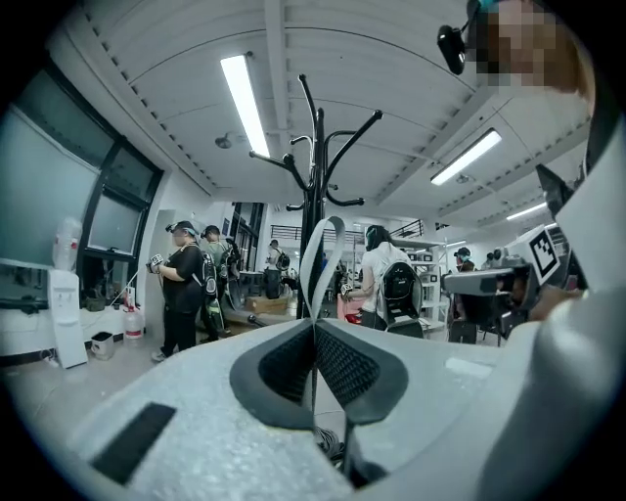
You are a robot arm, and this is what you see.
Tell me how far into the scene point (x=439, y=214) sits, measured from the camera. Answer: About 3.29 metres
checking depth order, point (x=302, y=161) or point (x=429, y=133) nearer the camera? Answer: Point (x=429, y=133)
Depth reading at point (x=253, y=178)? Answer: About 2.75 metres
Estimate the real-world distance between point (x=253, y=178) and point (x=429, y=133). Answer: About 3.09 metres
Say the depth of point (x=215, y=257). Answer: About 1.75 metres
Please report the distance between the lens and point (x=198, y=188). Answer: About 2.54 metres
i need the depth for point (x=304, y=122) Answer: About 1.53 metres
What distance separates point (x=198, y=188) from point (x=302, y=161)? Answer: About 2.27 metres
